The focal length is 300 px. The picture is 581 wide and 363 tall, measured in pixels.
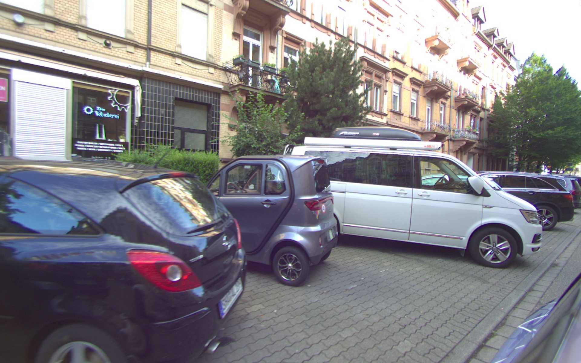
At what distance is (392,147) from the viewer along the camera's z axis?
5723mm

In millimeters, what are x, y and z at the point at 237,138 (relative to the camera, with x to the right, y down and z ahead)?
(-1727, -1317, 10559)

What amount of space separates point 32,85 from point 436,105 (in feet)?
86.9

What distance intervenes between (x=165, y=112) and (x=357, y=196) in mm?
8003

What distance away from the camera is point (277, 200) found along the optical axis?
389cm

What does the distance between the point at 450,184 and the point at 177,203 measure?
16.4 ft

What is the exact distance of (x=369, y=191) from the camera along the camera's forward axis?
5602 millimetres

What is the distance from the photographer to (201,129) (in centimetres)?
1189

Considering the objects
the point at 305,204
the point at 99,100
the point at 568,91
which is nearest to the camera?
the point at 305,204

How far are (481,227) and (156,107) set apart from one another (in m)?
10.0

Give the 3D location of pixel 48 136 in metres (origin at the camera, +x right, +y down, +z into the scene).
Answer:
(-6.90, -1.16, 8.70)

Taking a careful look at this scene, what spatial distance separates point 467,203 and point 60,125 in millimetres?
10646

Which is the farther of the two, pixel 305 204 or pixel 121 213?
pixel 305 204

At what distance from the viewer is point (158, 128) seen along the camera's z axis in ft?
34.7

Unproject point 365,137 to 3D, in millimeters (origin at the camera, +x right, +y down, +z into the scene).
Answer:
(1587, -785, 6017)

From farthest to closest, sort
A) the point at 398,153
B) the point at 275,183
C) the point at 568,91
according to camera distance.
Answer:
the point at 568,91 > the point at 398,153 > the point at 275,183

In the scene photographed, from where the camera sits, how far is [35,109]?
8501mm

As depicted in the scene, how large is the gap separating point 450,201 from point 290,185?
3.14 meters

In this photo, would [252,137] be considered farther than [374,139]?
Yes

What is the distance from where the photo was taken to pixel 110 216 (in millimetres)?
2781

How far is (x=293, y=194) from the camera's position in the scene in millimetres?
3875

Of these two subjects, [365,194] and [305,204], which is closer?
[305,204]

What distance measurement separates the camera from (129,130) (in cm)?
1002
